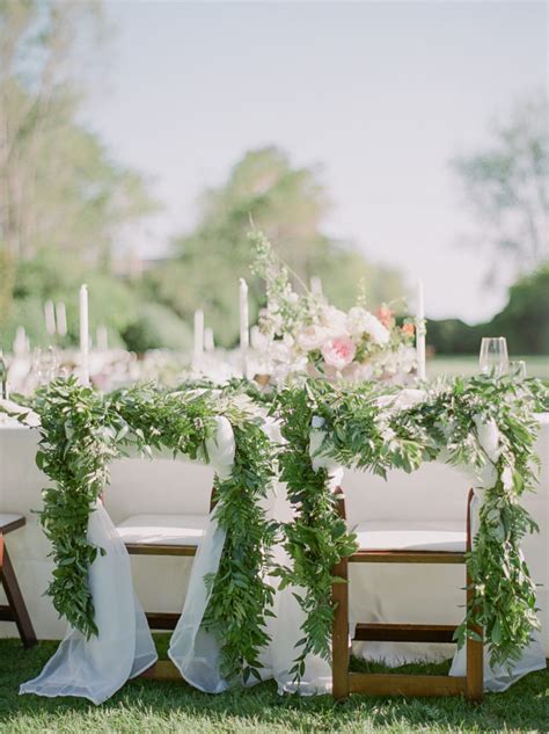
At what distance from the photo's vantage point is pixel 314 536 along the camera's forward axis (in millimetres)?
2213

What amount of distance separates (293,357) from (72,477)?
2.95ft

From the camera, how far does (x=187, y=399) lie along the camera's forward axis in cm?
233

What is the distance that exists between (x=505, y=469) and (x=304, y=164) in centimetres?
2175

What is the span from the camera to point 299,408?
7.16 feet

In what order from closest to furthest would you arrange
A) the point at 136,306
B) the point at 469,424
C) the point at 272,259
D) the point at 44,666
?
the point at 469,424 < the point at 44,666 < the point at 272,259 < the point at 136,306

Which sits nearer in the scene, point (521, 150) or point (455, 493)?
point (455, 493)

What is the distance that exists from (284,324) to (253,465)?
0.77 metres

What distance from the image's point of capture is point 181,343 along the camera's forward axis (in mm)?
17859

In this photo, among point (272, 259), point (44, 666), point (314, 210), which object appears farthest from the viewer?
point (314, 210)

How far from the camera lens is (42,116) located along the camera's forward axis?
1897 centimetres

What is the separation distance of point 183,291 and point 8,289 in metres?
5.93

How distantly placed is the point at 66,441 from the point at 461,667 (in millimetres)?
1179

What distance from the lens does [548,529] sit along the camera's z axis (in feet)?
8.16

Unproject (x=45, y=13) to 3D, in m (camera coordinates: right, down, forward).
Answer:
(-4.82, -7.44, 18.69)

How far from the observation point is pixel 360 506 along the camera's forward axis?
2.68 meters

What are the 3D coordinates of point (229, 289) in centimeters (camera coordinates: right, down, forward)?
(-109, -189, 2161)

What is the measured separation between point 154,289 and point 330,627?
19.0 m

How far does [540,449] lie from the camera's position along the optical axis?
250 cm

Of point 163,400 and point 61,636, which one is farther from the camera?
point 61,636

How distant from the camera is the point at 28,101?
61.6 ft

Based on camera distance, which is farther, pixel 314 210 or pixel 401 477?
pixel 314 210

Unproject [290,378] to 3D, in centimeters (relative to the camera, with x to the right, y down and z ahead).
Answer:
(4, 3, 236)
